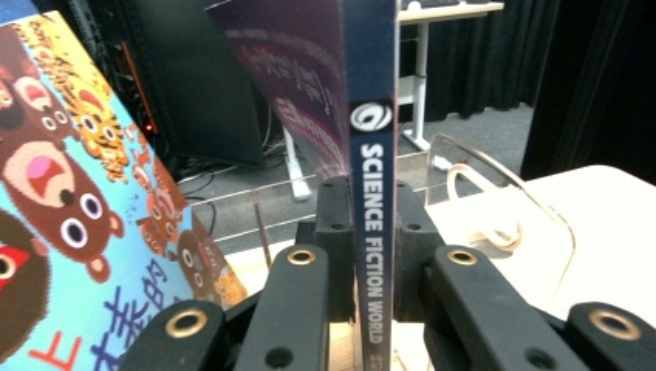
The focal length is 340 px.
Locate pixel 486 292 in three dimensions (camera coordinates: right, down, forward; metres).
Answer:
(0.029, 0.020, 0.062)

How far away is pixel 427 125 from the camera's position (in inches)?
85.78

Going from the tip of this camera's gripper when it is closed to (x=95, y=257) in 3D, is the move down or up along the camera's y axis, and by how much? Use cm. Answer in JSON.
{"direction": "down", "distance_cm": 2.0}

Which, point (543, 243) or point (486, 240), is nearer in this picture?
point (543, 243)

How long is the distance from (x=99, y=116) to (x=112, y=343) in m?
0.11

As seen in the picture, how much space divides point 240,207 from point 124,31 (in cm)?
161.9

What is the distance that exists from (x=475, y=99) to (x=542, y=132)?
3.358ft

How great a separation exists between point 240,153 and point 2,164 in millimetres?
1586

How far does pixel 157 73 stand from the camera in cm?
159.0

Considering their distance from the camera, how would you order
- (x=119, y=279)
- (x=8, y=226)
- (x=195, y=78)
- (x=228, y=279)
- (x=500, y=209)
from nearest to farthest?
(x=8, y=226) < (x=119, y=279) < (x=500, y=209) < (x=228, y=279) < (x=195, y=78)

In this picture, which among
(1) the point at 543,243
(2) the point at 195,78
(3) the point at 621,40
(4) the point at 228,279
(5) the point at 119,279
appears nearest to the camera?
(5) the point at 119,279

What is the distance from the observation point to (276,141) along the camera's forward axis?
79.16 inches

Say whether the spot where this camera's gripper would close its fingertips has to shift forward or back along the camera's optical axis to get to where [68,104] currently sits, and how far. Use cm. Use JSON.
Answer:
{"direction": "forward", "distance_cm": 3.4}

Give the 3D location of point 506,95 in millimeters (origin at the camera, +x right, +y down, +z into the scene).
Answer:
(1199, -618, 2257)

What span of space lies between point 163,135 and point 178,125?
3.79 inches

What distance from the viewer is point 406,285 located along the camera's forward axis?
0.269 ft

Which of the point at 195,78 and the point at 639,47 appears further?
the point at 195,78

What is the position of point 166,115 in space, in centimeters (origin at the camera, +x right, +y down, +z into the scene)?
(-82.4, -36.0, 169.1)

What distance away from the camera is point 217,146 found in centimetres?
168.0

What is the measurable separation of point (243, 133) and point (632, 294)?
4.808 feet

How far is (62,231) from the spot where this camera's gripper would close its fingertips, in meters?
0.10

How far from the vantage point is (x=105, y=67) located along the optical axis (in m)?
1.49

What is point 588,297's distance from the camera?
0.30 metres

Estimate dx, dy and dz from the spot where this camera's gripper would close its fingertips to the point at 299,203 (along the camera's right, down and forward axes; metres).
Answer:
(-0.034, 0.006, 0.160)

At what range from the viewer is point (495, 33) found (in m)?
2.01

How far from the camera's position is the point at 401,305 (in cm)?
8.3
